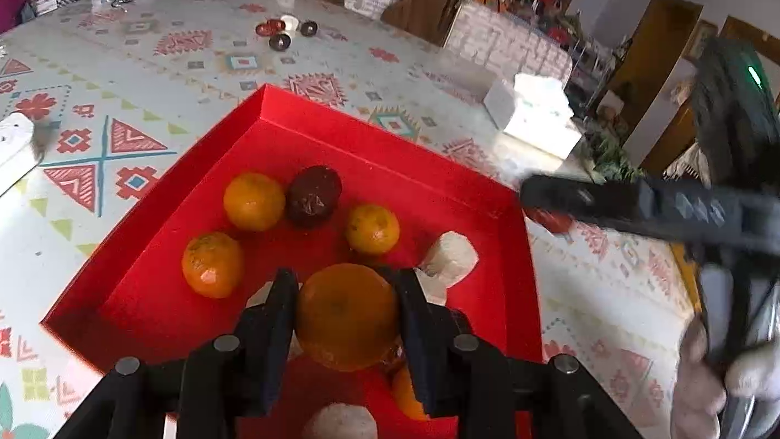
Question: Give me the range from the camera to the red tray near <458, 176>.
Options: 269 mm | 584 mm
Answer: 269 mm

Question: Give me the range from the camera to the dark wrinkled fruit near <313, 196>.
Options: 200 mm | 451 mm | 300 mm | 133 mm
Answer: 200 mm

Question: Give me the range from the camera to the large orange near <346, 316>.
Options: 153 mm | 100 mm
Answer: 100 mm

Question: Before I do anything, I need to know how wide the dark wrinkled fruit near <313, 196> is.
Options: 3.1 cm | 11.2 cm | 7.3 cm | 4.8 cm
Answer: 3.1 cm

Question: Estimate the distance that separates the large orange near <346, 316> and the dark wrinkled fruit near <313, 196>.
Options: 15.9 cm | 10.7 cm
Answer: 10.7 cm

